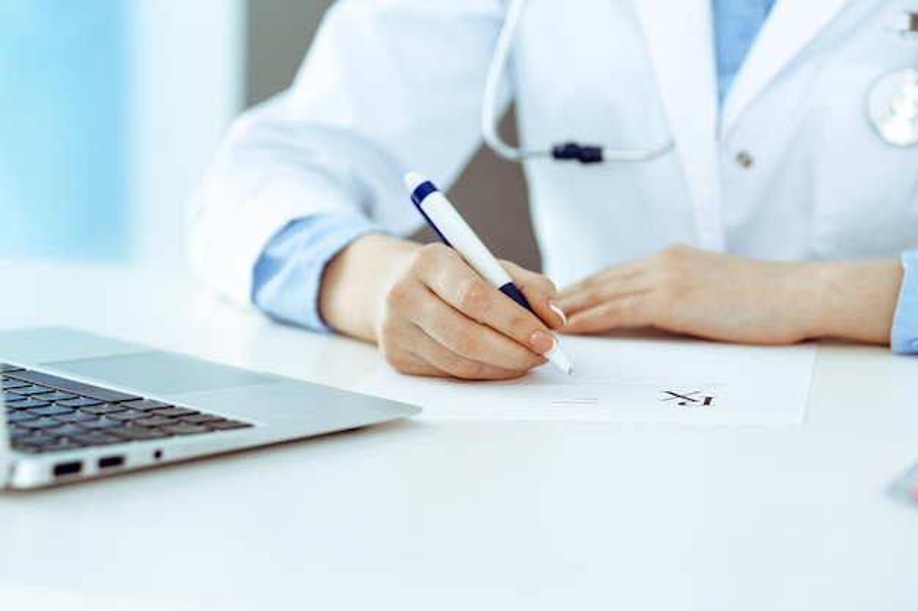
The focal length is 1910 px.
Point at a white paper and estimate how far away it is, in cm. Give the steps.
Location: (626, 384)
Endpoints: (358, 389), (811, 375)
Size in pixels = sqrt((811 - 358)**2 + (389 - 375)**2) = 453 px
Physical size ~ 26.2 cm
Distance from the camera = focal length * physical size / size in pixels = 1910 * 26.2 / 453 = 110.5 cm
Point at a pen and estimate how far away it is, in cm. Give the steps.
Location: (469, 248)
Endpoints: (408, 173), (574, 374)
Size in pixels = sqrt((574 - 408)**2 + (374 - 173)**2) = 261 px
Physical size ~ 15.4 cm
Distance from the camera = focal length * physical size / size in pixels = 1910 * 15.4 / 261 = 112.7 cm
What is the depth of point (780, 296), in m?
1.260
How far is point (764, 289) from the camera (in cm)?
126.7
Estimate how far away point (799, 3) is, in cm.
143.8
